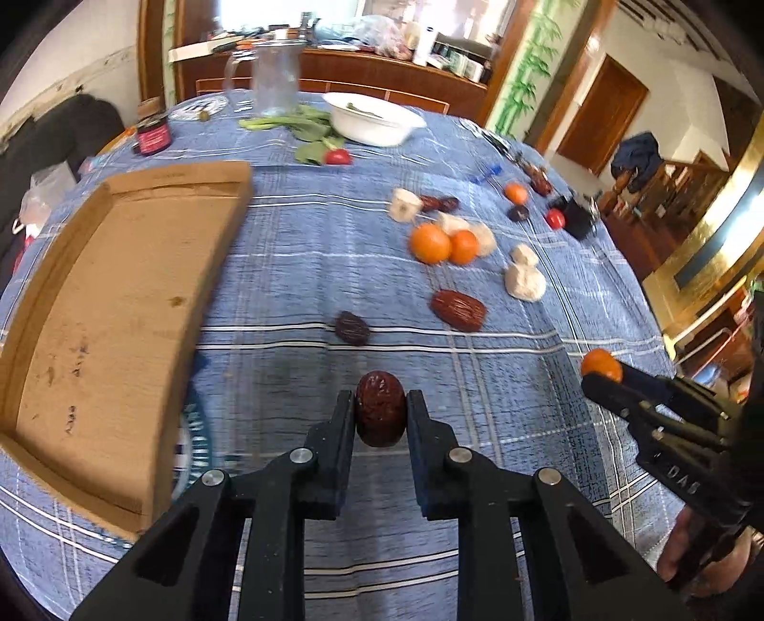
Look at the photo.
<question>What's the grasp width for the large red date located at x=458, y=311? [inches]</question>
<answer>1.1 in.</answer>
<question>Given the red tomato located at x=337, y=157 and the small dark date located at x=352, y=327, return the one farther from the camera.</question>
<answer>The red tomato.</answer>
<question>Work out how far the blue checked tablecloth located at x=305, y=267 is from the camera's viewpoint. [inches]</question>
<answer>8.9 in.</answer>
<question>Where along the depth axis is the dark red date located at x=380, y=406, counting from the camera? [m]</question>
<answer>0.112 m.</answer>
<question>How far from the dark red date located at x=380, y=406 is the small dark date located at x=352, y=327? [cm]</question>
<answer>8.8 cm.</answer>
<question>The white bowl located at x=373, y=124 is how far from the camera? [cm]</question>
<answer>32.3 cm.</answer>
